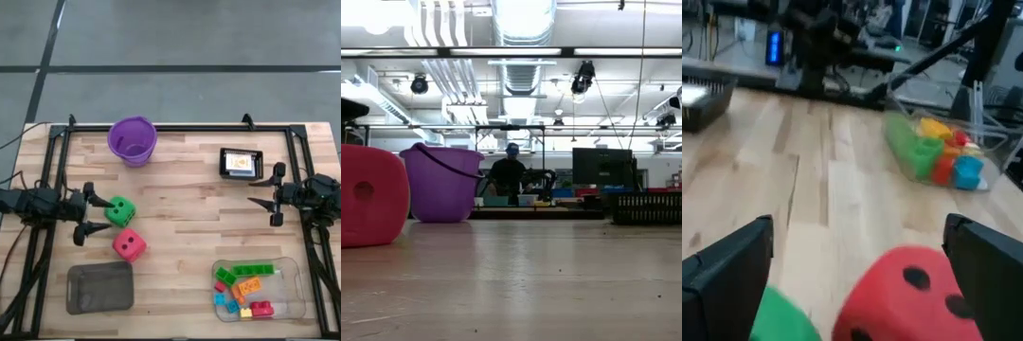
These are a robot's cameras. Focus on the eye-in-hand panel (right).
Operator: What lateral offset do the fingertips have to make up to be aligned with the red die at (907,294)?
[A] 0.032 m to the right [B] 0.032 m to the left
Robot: A
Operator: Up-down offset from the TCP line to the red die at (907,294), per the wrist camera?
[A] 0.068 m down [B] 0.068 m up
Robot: A
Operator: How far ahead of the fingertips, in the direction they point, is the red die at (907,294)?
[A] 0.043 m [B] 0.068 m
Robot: A
